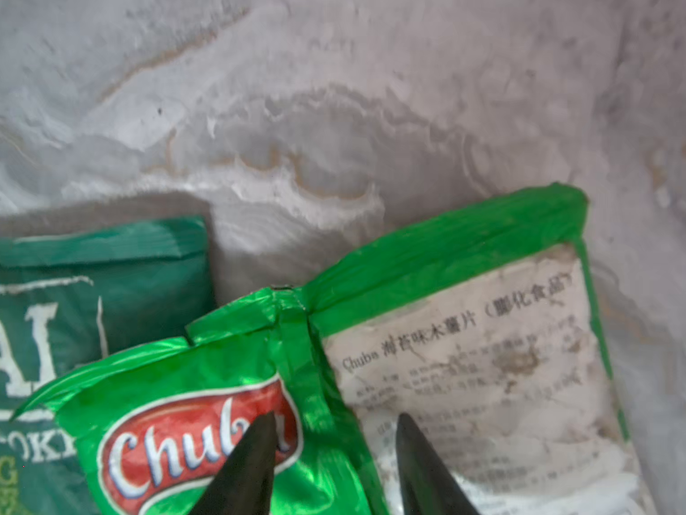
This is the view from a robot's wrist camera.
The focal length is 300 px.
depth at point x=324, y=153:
10.2 cm.
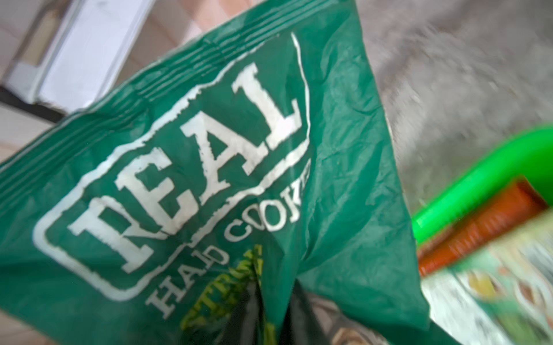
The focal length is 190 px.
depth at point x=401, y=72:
31.6 cm.
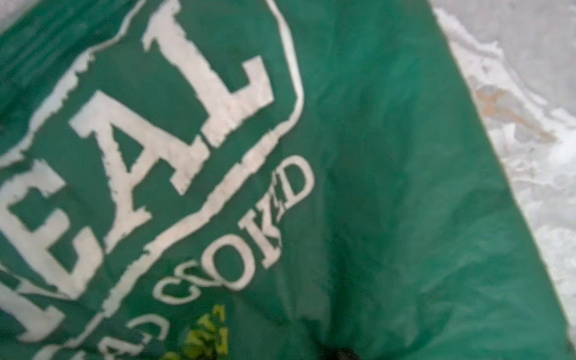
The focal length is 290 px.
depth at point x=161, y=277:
8.1 cm.
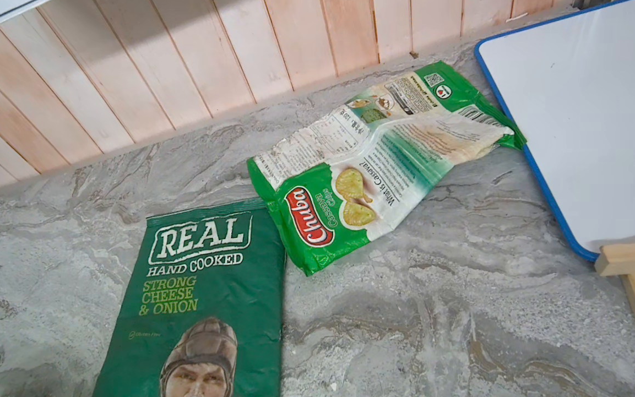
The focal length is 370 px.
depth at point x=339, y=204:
40.2 cm.
